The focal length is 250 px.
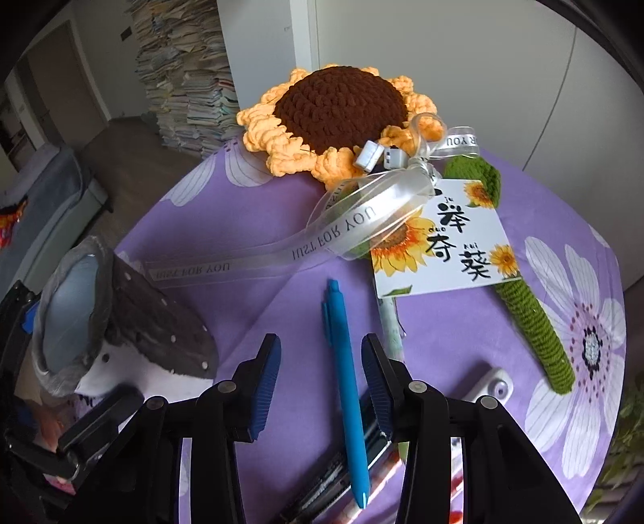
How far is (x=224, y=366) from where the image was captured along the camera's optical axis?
0.145 m

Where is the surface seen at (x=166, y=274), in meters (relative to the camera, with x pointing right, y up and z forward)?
(-0.128, 0.001, 0.179)

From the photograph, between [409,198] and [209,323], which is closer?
[409,198]

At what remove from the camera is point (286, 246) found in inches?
7.08

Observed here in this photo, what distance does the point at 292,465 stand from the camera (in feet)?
0.377

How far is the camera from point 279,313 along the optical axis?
0.161 metres

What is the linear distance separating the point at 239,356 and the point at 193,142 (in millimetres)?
1322

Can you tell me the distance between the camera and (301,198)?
21.0 cm

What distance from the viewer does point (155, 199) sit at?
995 mm

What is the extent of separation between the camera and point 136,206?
3.230 feet

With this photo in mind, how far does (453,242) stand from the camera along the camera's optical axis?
14.9cm

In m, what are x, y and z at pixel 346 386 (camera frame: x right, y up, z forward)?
(0.014, -0.061, 0.126)

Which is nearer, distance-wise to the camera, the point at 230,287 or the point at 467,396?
the point at 467,396

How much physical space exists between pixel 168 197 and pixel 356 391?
0.258 metres

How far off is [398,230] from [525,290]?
0.107 metres

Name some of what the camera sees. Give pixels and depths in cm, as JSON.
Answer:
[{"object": "white cutter", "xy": [494, 387], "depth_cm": 11.4}, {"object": "crocheted sunflower", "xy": [337, 116], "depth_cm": 17.6}, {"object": "blue pen", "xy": [346, 387], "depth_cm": 12.6}]

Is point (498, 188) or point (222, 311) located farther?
point (498, 188)

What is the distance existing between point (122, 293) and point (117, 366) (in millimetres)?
27
